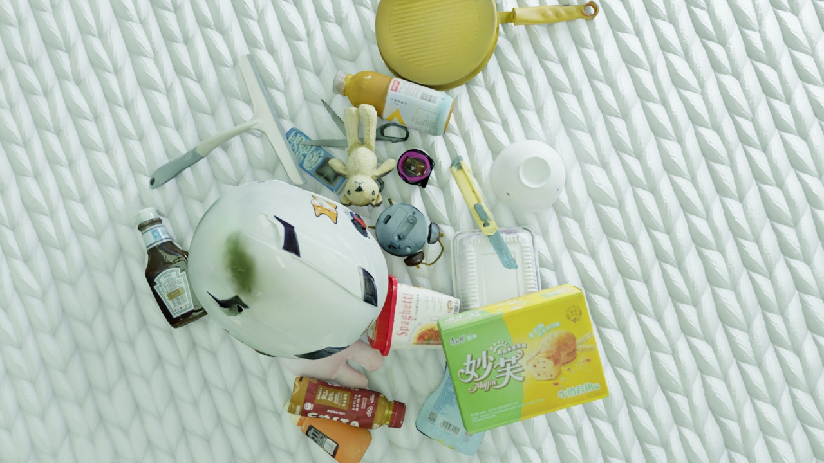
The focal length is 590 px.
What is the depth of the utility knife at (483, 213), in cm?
90.8
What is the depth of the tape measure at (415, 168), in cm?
93.7
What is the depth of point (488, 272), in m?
0.88
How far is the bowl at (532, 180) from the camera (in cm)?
91.9
